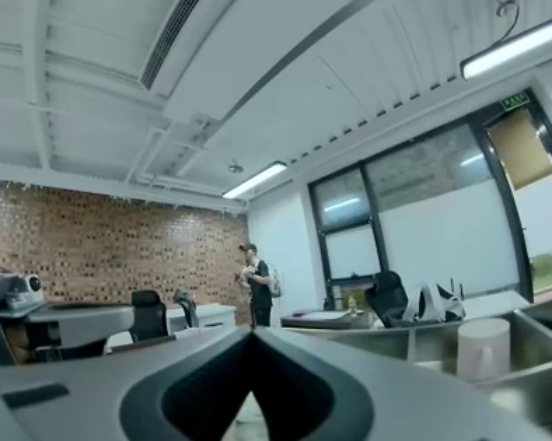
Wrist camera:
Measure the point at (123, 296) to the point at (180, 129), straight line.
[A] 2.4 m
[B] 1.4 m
[A] 2.4 m

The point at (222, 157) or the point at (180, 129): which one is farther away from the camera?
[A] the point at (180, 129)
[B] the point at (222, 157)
[B] the point at (222, 157)

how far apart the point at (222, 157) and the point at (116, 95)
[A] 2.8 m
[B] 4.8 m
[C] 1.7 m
[C] 1.7 m

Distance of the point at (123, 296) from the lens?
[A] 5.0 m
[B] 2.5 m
[B] 2.5 m

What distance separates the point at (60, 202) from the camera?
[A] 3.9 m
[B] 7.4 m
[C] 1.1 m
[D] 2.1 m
[D] 2.1 m

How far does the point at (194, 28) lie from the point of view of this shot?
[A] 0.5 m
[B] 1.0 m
[B] 1.0 m

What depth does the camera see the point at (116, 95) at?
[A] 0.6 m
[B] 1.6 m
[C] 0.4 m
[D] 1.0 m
[B] 1.6 m

